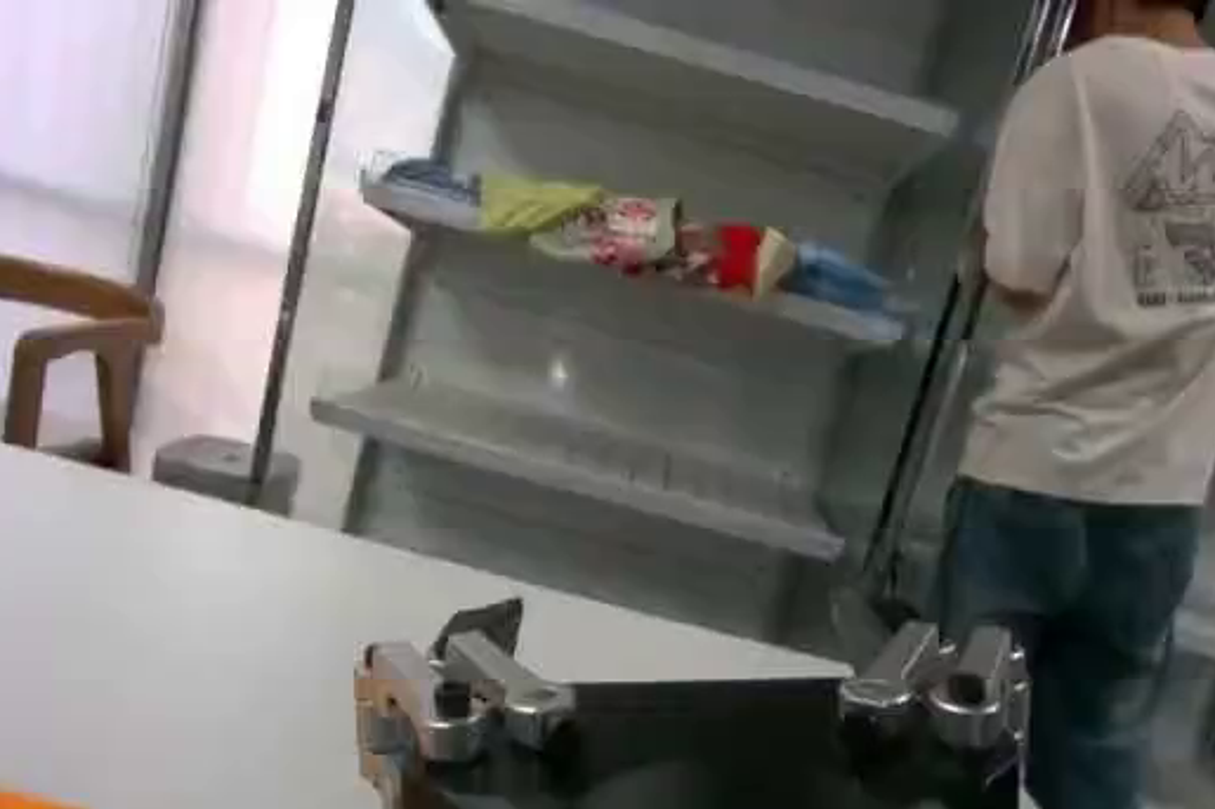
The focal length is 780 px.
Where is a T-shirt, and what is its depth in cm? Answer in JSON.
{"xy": [1166, 149], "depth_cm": 97.0}
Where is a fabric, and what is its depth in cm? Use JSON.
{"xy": [1067, 571], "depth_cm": 104.1}
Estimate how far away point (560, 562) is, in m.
1.649
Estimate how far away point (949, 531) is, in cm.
115.1
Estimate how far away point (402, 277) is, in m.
1.604
